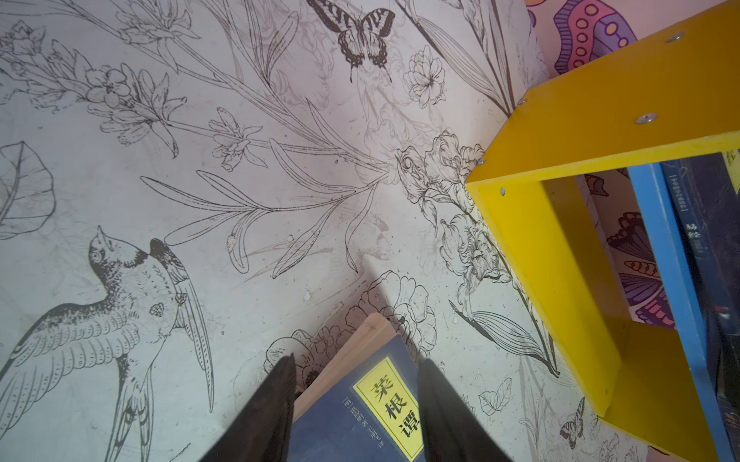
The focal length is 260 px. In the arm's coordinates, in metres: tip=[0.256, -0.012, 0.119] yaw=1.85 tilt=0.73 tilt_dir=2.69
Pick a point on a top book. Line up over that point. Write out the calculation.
Top book: pixel (360, 412)
Where the gripper would land: (274, 307)
Offset right in the picture ~ 0.053 m
Offset up in the picture ~ -0.069 m
Picture right, in the arm's axes = (cos(yaw), sin(yaw)) = (cos(1.85), sin(1.85)) = (-0.276, 0.961)
Picture up, in the arm's axes = (-sin(yaw), cos(yaw)) = (-0.961, -0.276)
Move = offset right * picture right + offset up * picture up = 0.053 * (-0.276, 0.961) + (-0.069) * (-0.961, -0.276) = (0.052, 0.070) m
New position = tip + move = (0.256, -0.012) + (0.052, 0.070) = (0.308, 0.058) m
Length of the move = sqrt(0.052**2 + 0.070**2) = 0.087 m
Lined up before the move (within 0.02 m)? 0.087 >= 0.02, so no
